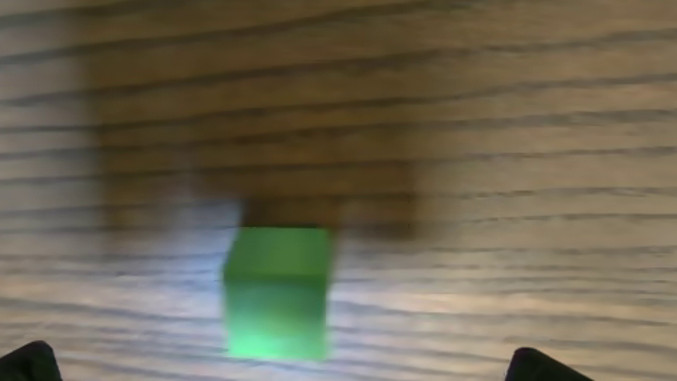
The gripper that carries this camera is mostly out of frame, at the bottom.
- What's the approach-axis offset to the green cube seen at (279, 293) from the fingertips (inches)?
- 0.7 inches
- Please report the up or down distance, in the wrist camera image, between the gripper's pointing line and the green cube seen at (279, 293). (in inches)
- up by 0.3 inches
